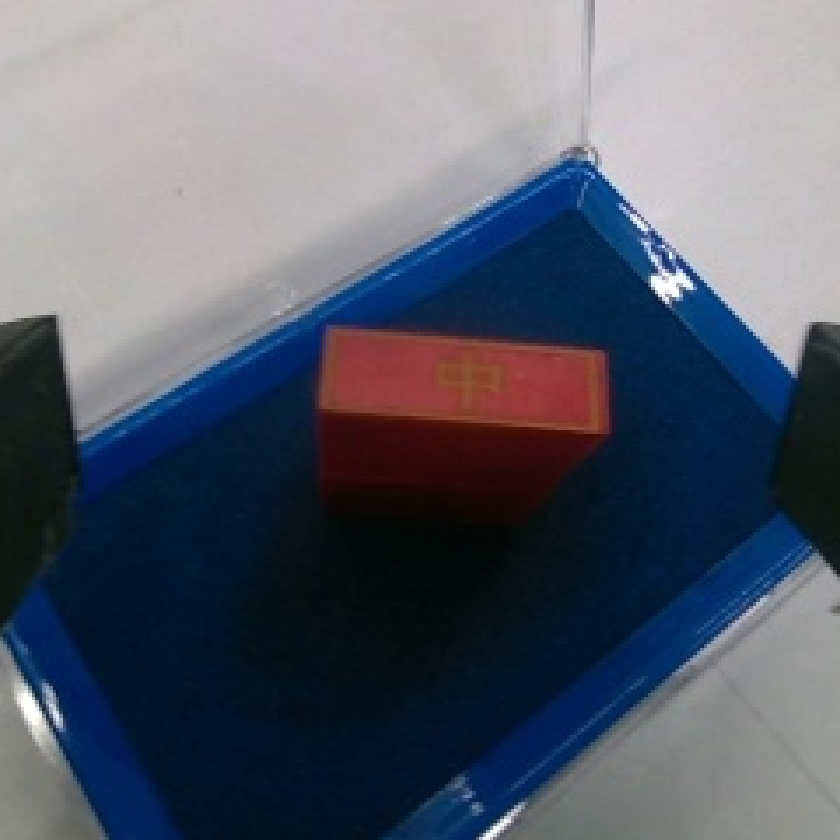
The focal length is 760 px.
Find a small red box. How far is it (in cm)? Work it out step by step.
Location: (460, 421)
Edge pixels: (321, 414), (600, 442)
Size in the image = sqrt((600 - 321)^2 + (442 - 414)^2) = 280 px
True size: about 3.2 cm
Distance from the camera = focal length * true size / size in the image = 760 * 3.2 / 280 = 8.7 cm
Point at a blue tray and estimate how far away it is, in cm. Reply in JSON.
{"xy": [386, 299], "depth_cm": 13.4}
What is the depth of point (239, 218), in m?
0.160
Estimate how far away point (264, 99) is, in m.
0.172
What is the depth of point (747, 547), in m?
0.122
